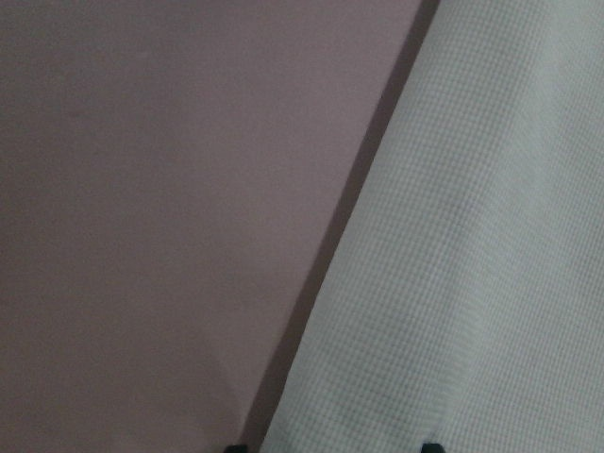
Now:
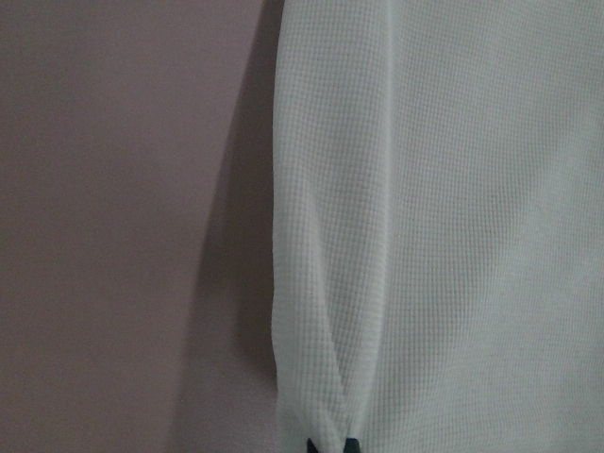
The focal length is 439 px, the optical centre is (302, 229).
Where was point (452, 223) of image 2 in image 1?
out of view
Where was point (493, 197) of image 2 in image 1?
out of view
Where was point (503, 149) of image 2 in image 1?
out of view
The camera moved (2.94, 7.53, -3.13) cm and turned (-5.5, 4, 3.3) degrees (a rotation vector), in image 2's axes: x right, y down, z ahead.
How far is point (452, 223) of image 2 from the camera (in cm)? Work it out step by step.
Match in image 1: out of view, so can't triangulate
Estimated depth ~ 20.1 cm
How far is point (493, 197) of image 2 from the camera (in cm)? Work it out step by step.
Match in image 1: out of view, so can't triangulate
Estimated depth ~ 20.9 cm
